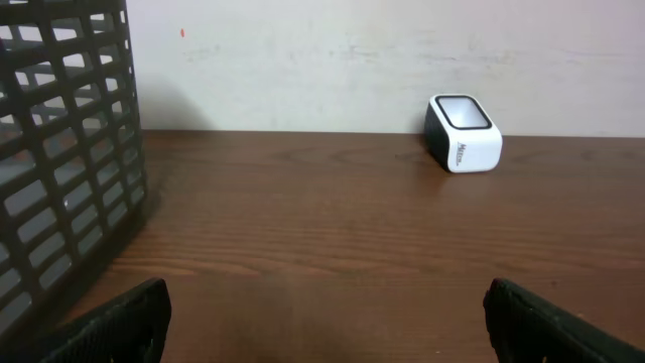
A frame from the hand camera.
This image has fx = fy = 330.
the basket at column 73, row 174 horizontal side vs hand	left
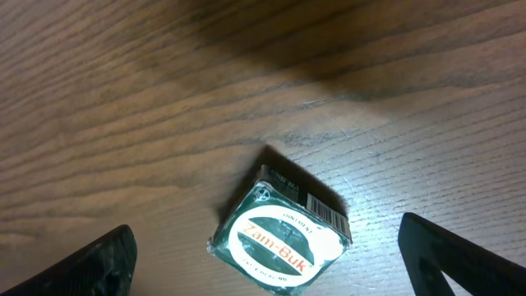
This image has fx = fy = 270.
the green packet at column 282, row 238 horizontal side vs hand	right
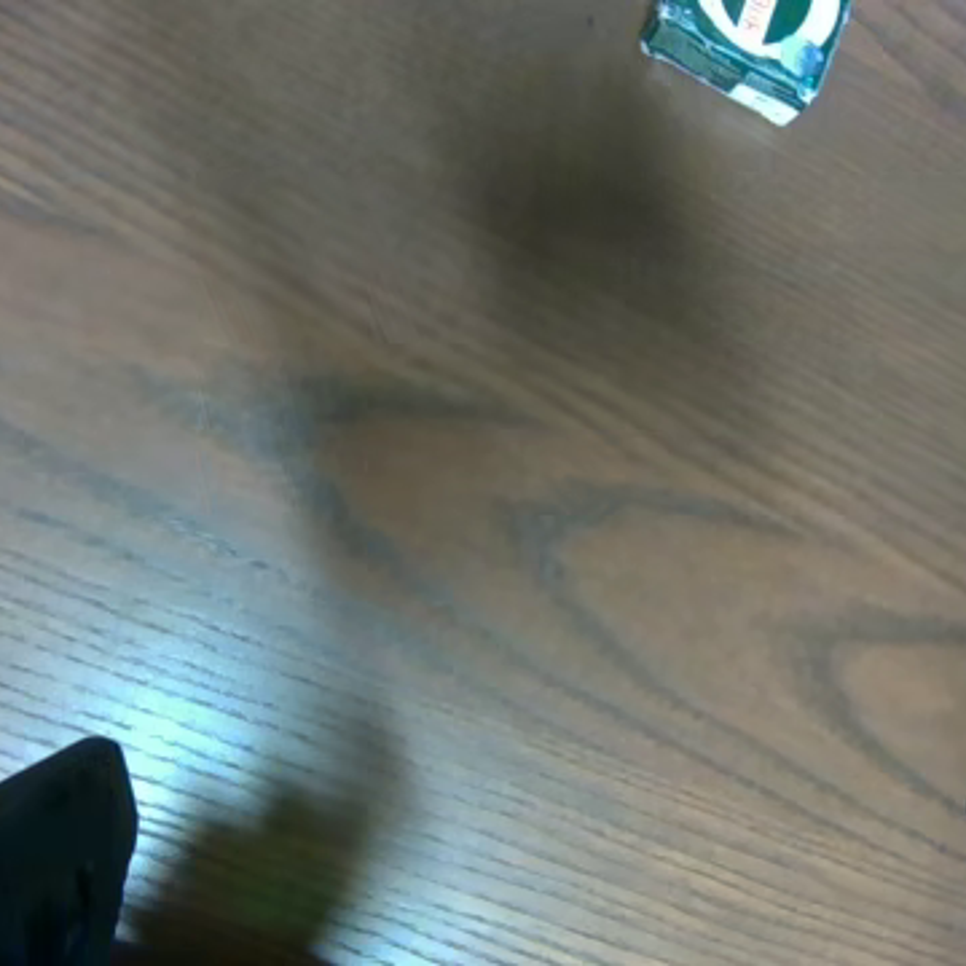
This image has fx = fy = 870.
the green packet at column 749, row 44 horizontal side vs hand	right
